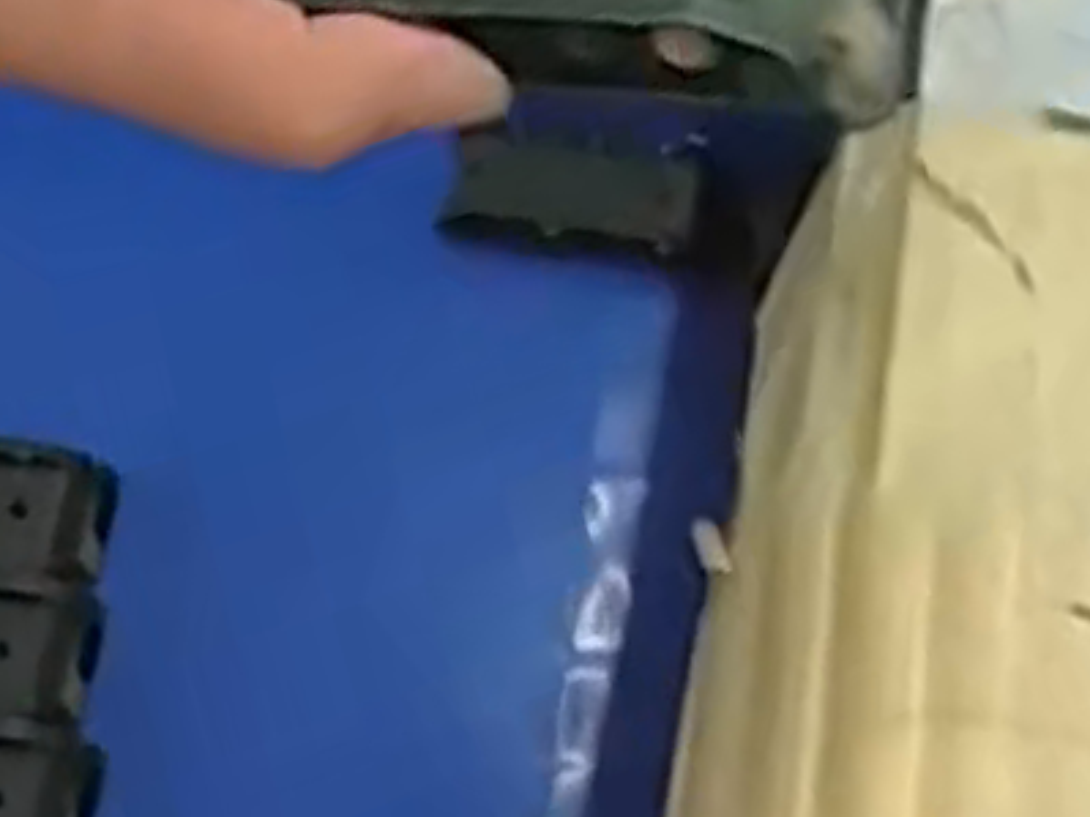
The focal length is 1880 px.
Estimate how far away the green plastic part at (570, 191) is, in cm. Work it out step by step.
Edges: (450, 183), (700, 211)
Actual size: about 8.5 cm
Apparent size = sqrt((700 - 450)^2 + (211 - 183)^2) = 252 px
Distance from the camera = focal length * actual size / apparent size = 1880 * 8.5 / 252 = 63.4 cm
